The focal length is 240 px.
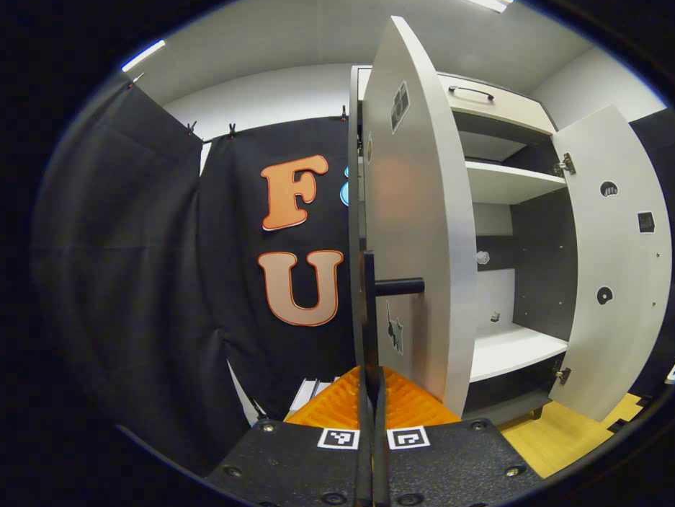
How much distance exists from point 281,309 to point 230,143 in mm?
232

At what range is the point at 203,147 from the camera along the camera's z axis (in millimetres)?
235

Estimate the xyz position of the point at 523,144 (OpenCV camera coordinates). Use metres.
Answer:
(0.150, -0.107, 0.125)

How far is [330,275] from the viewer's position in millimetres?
228

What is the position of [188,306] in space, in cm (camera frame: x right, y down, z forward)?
(-15.7, 6.0, 19.7)

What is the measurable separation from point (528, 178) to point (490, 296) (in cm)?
12.8

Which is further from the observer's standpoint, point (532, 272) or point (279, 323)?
point (279, 323)

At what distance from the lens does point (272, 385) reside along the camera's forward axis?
234 millimetres

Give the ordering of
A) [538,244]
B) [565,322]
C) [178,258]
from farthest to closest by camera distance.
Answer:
[178,258], [538,244], [565,322]

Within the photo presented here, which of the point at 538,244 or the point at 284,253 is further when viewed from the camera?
the point at 284,253

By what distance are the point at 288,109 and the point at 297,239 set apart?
185 millimetres

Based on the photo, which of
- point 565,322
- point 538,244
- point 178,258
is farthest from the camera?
point 178,258

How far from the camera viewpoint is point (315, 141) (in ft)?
0.766

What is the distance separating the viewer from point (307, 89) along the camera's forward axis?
0.727ft

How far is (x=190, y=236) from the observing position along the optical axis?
211mm

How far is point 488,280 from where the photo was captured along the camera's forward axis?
0.570ft

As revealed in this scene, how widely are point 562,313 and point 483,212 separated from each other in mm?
123

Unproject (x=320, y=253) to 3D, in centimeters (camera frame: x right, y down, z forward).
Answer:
(-1.7, 0.0, 23.0)

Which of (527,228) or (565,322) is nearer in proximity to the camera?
(565,322)

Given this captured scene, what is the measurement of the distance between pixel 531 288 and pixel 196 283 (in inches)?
12.62

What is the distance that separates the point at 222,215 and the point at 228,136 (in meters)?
0.122

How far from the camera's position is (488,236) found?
6.86 inches

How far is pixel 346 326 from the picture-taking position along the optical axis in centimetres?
22.7
